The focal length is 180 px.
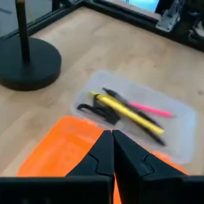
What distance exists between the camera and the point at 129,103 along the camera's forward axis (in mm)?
374

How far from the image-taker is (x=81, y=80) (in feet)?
1.357

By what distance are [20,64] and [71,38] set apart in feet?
0.654

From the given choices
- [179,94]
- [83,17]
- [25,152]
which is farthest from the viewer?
[83,17]

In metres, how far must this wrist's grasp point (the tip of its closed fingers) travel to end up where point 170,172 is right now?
0.053

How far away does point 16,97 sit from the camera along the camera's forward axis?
1.157ft

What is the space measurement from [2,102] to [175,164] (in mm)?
322

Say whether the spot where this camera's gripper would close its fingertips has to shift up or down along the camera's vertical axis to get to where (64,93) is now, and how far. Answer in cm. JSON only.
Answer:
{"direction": "up", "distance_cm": 3.9}

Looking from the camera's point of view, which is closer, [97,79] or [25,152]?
[25,152]

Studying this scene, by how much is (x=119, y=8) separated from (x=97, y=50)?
0.900 feet

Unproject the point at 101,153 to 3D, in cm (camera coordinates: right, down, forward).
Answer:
(0.0, 2.1, 7.4)

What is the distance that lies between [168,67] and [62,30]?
32.2 cm

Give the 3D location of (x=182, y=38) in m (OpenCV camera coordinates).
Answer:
(0.256, -0.204, 0.600)

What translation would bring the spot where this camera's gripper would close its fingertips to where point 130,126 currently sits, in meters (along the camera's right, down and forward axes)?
(0.049, 0.026, 0.239)

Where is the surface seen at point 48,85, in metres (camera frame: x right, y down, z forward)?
(-0.114, -0.035, 0.385)

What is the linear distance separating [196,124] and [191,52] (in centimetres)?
28.9

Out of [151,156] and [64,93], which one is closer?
[151,156]

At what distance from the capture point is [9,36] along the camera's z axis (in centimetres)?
43.7

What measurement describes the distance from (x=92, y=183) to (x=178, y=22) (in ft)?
2.185

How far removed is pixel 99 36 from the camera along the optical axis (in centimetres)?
55.1

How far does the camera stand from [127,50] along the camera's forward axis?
52.7cm

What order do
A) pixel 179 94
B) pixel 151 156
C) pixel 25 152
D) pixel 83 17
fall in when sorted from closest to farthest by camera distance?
pixel 151 156 → pixel 25 152 → pixel 179 94 → pixel 83 17

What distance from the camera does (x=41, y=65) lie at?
380mm

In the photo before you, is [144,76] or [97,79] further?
[144,76]

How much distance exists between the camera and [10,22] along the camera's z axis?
1917mm

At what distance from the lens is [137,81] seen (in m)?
0.442

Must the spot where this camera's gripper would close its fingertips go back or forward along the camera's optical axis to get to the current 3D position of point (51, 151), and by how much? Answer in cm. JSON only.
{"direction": "forward", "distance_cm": 17.9}
